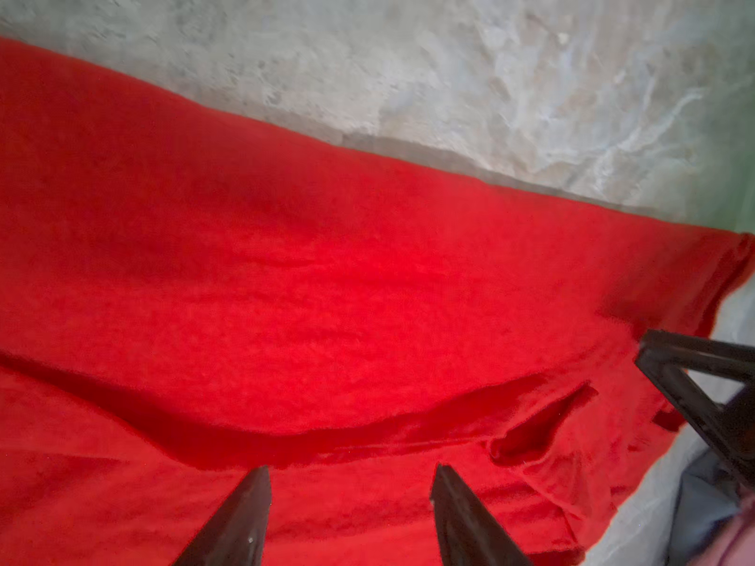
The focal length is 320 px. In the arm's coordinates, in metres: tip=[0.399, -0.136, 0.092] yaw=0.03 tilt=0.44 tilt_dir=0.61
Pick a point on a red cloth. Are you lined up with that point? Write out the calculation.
Red cloth: pixel (205, 295)
Spot straight below the gripper: (296, 367)
Gap right in the picture ≈ -0.040 m
Gap up in the picture ≈ 0.039 m
Picture right, in the arm's axes = (cos(yaw), sin(yaw)) = (cos(0.03), sin(0.03)) = (1.000, 0.030)
Picture up, in the arm's axes = (-sin(yaw), cos(yaw)) = (-0.030, 1.000)
Move = gap right × picture right + gap up × picture up = -0.040 × (1.000, 0.030) + 0.039 × (-0.030, 1.000) = (-0.041, 0.038) m
Goal = tip + move = (0.399, -0.136) + (-0.041, 0.038) = (0.358, -0.098) m
Length of the move = √((-0.041)² + 0.038²) = 0.056 m
Lined up (within 0.02 m)? 0.056 ≥ 0.02, so no
